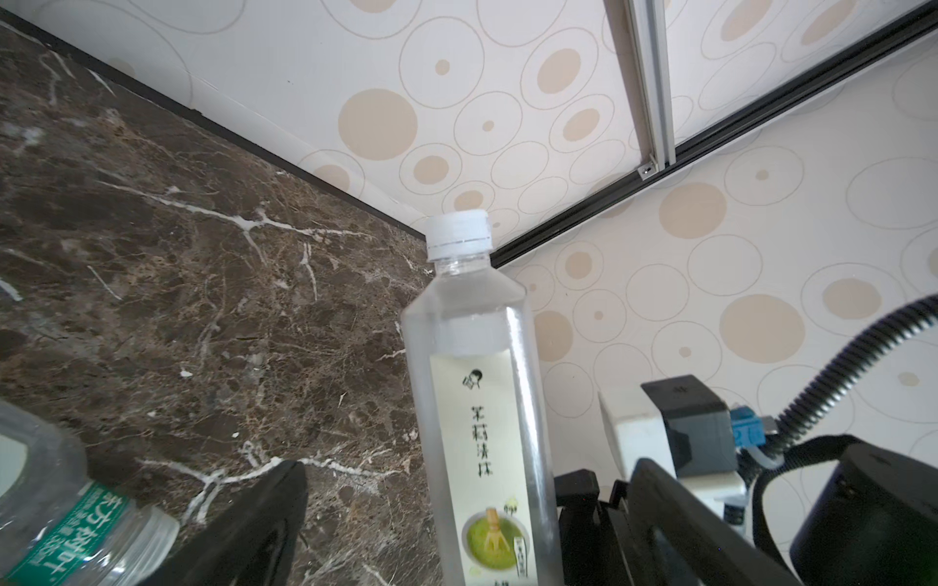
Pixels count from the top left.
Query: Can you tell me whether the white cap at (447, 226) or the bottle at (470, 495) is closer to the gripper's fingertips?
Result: The bottle
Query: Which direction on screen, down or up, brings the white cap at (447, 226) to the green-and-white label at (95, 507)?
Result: Down
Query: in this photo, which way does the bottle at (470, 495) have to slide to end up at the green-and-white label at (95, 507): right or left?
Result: Left
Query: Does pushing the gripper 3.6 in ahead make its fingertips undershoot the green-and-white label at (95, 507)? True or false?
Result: False
